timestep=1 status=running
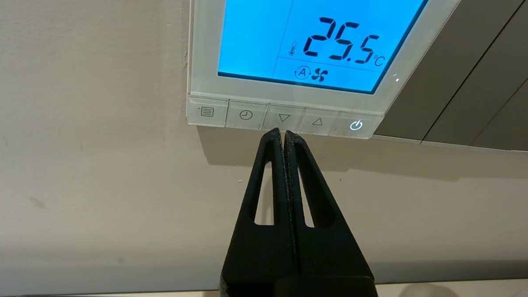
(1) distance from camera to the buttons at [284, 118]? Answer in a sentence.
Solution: The estimated depth of the buttons at [284, 118] from the camera is 12.7 cm.
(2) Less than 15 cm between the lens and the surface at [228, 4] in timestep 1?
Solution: Yes
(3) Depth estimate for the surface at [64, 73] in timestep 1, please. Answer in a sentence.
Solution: Judging by eye, the surface at [64, 73] in timestep 1 is 11.9 cm from the camera.
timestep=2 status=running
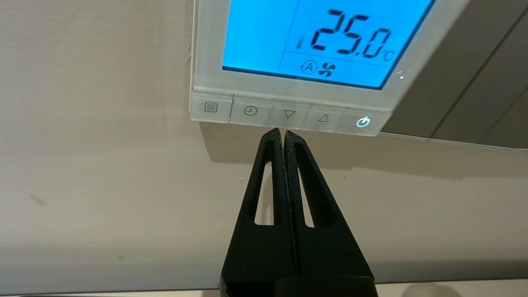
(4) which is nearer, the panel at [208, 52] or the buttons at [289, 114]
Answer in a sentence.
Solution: Of the two, the panel at [208, 52] and the buttons at [289, 114], the one nearest the camera is the panel.
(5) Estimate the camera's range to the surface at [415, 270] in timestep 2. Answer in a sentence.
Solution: The camera is separated from the surface at [415, 270] in timestep 2 by 31.6 cm.
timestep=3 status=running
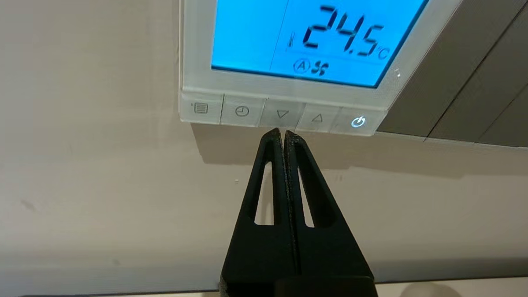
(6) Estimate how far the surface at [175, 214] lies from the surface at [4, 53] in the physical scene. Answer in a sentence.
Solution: The surface at [4, 53] and the surface at [175, 214] sit about 12.5 cm from each other.
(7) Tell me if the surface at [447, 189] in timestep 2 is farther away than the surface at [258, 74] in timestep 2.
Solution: Yes
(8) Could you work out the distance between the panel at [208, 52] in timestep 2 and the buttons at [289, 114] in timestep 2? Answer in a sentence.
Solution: distance from the panel at [208, 52] in timestep 2 to the buttons at [289, 114] in timestep 2 is roughly 4.3 cm
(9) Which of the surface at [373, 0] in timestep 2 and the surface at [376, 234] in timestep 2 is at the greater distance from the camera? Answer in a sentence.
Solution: Between the surface at [373, 0] in timestep 2 and the surface at [376, 234] in timestep 2, the object deeper in the scene is the surface at [376, 234] in timestep 2.
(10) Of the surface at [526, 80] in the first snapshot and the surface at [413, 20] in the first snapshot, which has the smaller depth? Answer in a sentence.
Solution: Between the surface at [526, 80] in the first snapshot and the surface at [413, 20] in the first snapshot, the one closer to the camera is the surface at [413, 20] in the first snapshot.
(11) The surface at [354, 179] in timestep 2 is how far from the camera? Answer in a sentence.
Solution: The distance from the camera to the surface at [354, 179] in timestep 2 is 19.0 cm.
